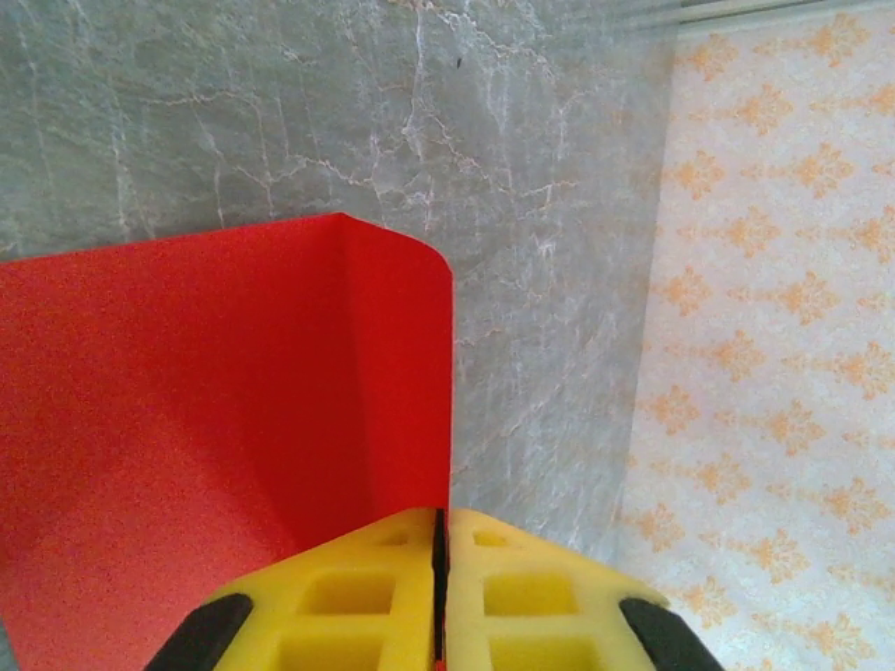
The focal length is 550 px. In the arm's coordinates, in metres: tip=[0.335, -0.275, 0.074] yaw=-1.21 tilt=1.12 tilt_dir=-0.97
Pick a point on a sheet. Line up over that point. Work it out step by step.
Sheet: at (211, 448)
Going straight down, the gripper lands at: (218, 473)
Error right in the picture ≈ -0.001 m
Error up in the picture ≈ 0.006 m
Picture right, in the arm's axes = (cos(yaw), sin(yaw)) = (cos(-1.21), sin(-1.21)) = (0.353, -0.936)
Picture up, in the arm's axes = (-sin(yaw), cos(yaw)) = (0.936, 0.353)
Move = error right × picture right + error up × picture up = -0.001 × (0.353, -0.936) + 0.006 × (0.936, 0.353) = (0.005, 0.003) m
Target = tip + move = (0.335, -0.275) + (0.005, 0.003) = (0.340, -0.272) m
Length of the move = √(0.005² + 0.003²) = 0.006 m
Lined up to begin with (within 0.02 m)? 0.006 < 0.02, so yes
